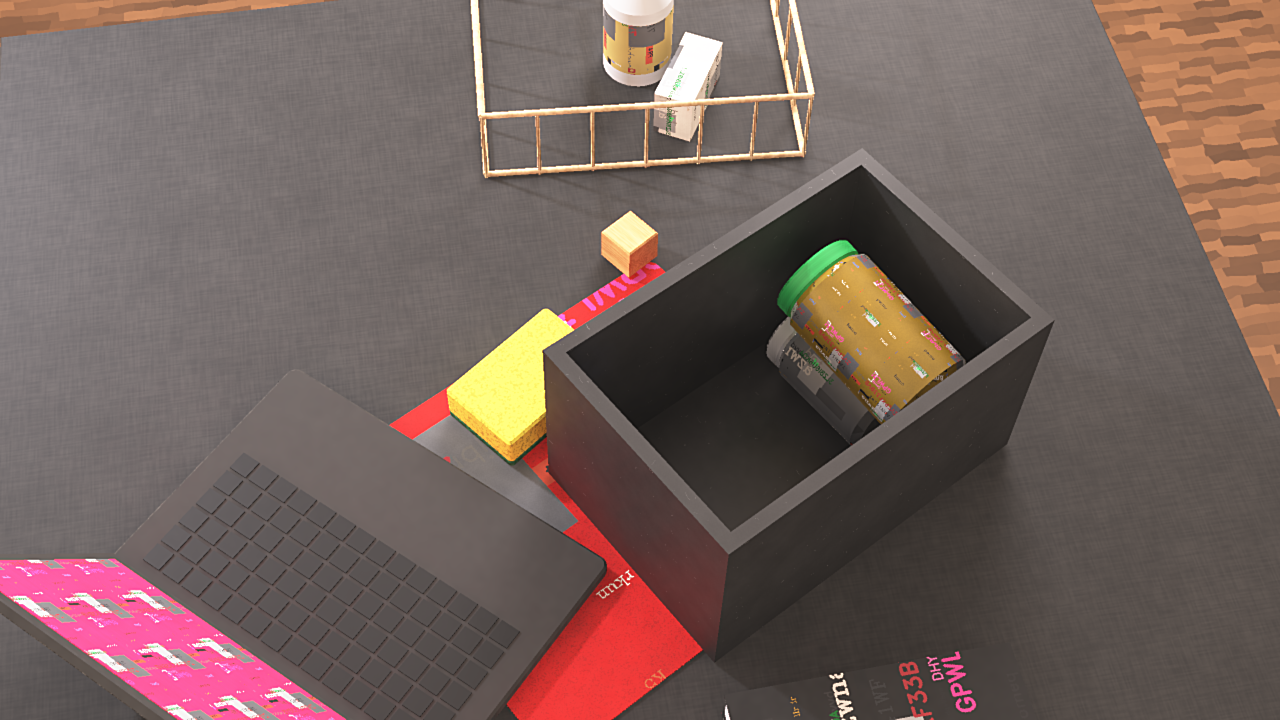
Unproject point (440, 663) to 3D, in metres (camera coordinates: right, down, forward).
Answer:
(-0.142, 0.216, 1.209)

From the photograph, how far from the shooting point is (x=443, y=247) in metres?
1.434

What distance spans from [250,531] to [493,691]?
0.225m

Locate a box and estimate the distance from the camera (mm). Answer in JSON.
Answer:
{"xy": [687, 83], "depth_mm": 1476}

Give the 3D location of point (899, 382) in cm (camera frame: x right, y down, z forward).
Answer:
(18.5, 1.6, 120.8)

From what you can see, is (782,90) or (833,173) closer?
(833,173)

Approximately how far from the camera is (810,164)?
1493mm

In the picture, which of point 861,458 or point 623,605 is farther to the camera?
point 623,605

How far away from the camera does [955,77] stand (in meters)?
1.553

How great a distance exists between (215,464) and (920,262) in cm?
55.7

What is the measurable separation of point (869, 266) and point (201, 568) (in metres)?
0.539

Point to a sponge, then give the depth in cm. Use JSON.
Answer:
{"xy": [509, 391], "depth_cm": 131.2}

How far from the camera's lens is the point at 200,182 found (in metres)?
1.469

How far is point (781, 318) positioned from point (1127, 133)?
395 mm

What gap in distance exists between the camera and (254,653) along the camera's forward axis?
1.208m

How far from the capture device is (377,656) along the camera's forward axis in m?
1.212

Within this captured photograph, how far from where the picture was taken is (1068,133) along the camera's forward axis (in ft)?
4.980

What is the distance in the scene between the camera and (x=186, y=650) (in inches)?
44.95

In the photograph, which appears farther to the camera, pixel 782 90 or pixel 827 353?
pixel 782 90
